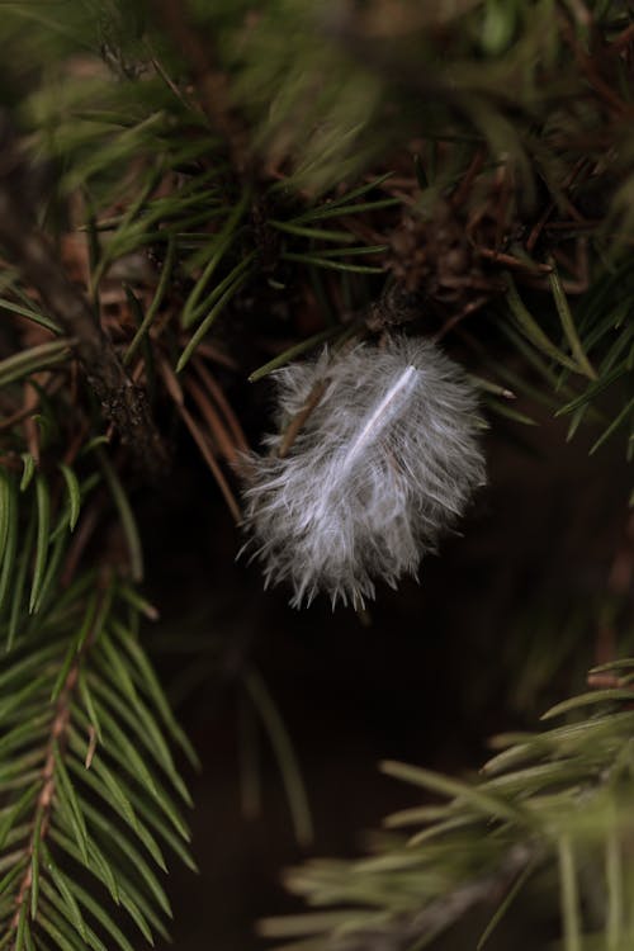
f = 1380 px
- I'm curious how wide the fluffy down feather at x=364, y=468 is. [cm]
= 2.8
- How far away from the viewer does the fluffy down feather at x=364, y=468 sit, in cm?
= 18.8
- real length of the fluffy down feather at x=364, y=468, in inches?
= 1.6
